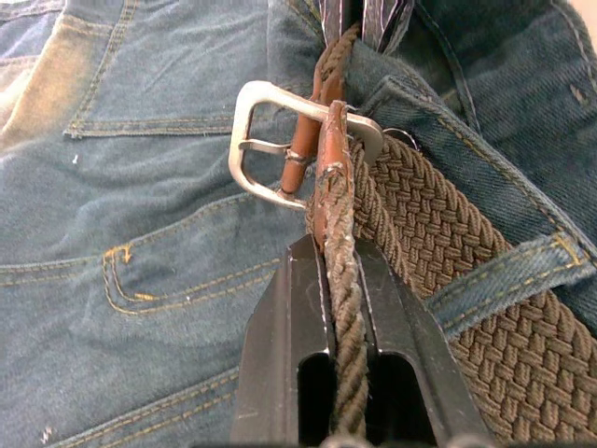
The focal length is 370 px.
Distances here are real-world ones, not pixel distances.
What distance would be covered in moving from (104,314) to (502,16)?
0.209 m

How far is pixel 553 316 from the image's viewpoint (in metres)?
0.092

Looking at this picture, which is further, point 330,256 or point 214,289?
point 214,289

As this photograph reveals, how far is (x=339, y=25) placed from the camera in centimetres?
12.6

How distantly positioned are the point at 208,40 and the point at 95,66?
88mm

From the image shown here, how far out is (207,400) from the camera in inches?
5.55

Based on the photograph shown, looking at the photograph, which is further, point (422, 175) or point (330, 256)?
point (422, 175)

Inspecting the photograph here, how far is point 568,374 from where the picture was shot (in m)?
0.087

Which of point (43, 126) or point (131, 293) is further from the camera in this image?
point (43, 126)

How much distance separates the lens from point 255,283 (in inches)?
5.93

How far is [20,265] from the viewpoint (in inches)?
7.53

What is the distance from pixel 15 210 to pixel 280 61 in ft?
0.558

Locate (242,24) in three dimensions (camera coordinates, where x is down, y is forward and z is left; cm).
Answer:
(-12.8, 23.5, 3.6)

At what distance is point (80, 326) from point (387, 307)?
16.0 cm

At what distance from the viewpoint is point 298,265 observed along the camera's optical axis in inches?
2.81

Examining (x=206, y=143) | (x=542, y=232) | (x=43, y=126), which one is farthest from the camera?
(x=43, y=126)

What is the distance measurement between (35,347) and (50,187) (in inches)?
3.62

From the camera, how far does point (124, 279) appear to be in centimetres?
17.2

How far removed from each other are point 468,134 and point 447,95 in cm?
3.9

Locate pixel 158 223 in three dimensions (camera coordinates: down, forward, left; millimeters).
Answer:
(-1, 180, 68)

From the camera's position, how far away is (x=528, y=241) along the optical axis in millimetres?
100

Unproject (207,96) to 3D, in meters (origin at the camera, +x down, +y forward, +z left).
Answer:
(-0.075, 0.216, 0.053)

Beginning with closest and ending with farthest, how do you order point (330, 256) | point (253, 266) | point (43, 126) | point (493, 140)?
1. point (330, 256)
2. point (493, 140)
3. point (253, 266)
4. point (43, 126)
